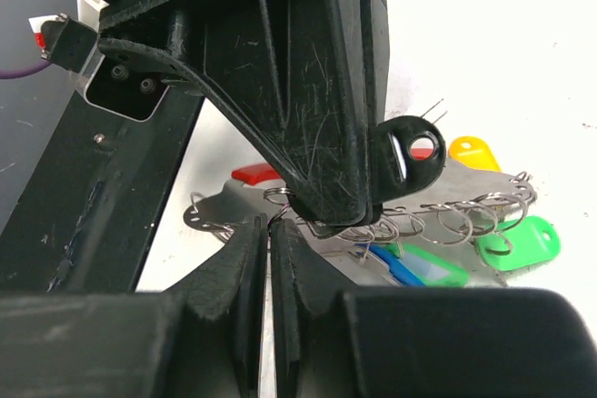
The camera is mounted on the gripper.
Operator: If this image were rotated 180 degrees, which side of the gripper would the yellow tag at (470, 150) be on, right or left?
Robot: left
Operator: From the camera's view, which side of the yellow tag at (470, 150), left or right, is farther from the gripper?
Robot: right
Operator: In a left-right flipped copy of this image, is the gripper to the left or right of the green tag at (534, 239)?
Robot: right
